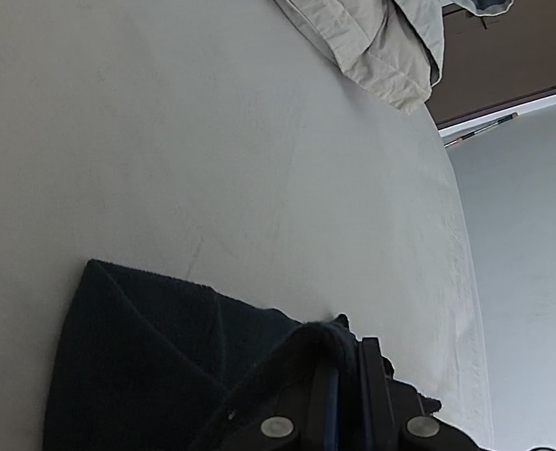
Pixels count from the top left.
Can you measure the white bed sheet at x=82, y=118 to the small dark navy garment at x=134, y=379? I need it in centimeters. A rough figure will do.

Approx. 13 centimeters.

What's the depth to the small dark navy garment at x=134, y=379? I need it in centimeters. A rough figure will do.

Approx. 16 centimeters.

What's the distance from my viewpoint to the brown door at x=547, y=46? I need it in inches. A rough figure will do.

Approx. 81 inches.

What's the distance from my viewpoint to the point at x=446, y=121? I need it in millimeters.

Approx. 2664 millimeters.

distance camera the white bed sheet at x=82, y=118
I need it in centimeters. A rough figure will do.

Approx. 19 centimeters.

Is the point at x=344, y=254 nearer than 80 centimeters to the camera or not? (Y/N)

Y.

